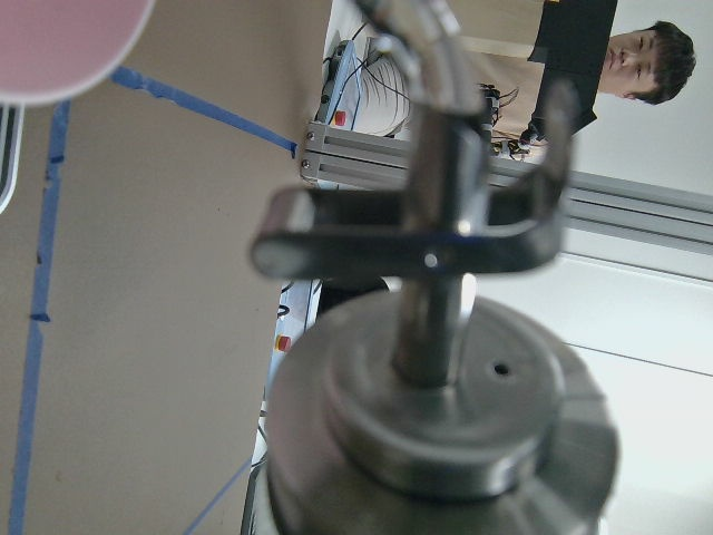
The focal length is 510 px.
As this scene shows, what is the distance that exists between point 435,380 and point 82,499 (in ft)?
0.977

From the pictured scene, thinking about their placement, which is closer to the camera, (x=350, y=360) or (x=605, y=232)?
(x=350, y=360)

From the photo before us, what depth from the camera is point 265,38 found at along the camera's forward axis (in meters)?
0.454

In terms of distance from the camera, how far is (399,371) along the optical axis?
13.9cm

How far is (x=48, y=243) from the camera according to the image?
253 millimetres

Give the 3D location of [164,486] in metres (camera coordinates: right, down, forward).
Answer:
(-0.165, 0.188, 0.439)

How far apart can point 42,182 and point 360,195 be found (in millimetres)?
178

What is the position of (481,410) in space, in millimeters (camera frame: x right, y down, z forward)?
(32, 37, 132)

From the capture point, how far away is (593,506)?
0.398 ft

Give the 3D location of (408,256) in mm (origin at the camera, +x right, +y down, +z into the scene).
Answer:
(11, -2, 117)

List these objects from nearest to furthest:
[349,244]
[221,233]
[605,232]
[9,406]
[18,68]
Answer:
[18,68]
[349,244]
[9,406]
[221,233]
[605,232]

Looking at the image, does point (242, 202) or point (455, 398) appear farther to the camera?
point (242, 202)

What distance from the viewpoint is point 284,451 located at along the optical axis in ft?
0.432

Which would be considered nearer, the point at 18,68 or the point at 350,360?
the point at 18,68

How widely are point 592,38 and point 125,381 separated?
1.171 meters

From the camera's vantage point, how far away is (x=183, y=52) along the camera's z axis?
333 mm

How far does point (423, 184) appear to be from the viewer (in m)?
0.117

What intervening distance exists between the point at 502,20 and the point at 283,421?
1223mm

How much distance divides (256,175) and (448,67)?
40.2 centimetres

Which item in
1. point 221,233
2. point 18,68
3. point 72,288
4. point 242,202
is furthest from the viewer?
point 242,202

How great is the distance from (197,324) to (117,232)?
0.150 m

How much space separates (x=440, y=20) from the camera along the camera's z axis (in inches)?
4.87

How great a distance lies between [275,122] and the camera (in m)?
0.515
